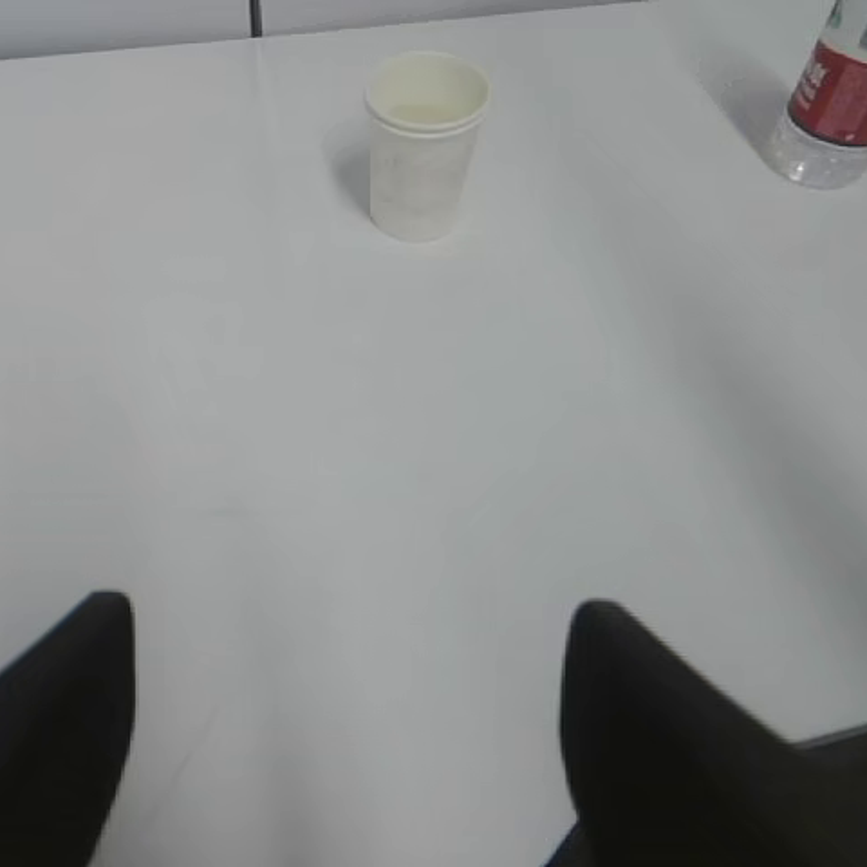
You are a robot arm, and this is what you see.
<question>Should I advise someone starting from the cup to search to the right in the image for the bottle at (860, 73)?</question>
<answer>Yes.</answer>
<question>Shove the cup away from the bottle at (860, 73): does it go right or left in this picture?</question>
<answer>Left.</answer>
